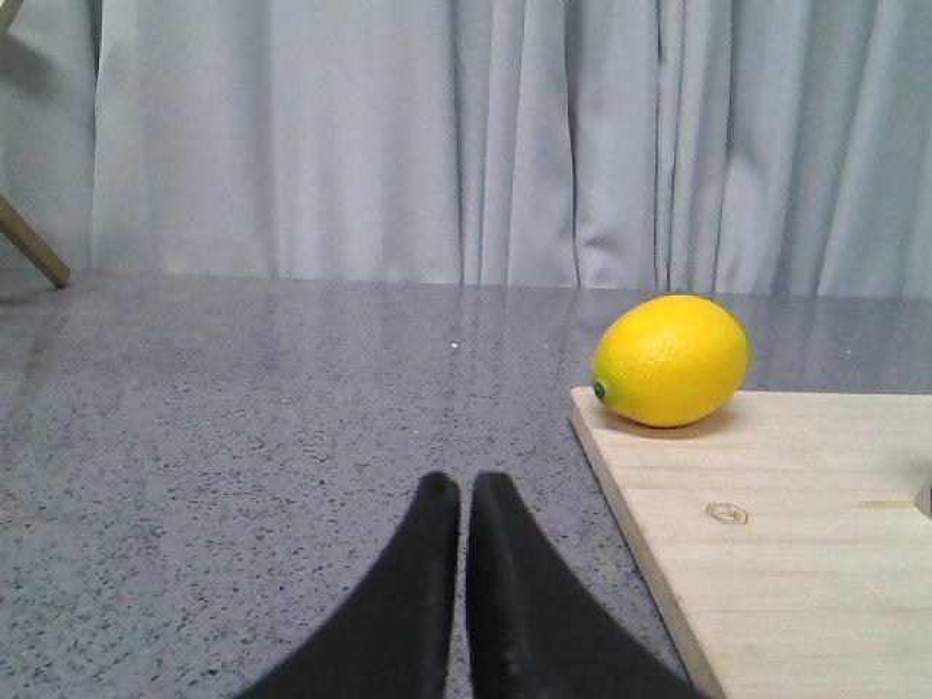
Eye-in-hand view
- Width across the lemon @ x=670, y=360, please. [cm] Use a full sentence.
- A gripper closing on the lemon @ x=670, y=360 needs an opening of about 7.9 cm.
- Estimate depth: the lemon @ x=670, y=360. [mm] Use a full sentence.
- The lemon @ x=670, y=360 is at a depth of 351 mm.
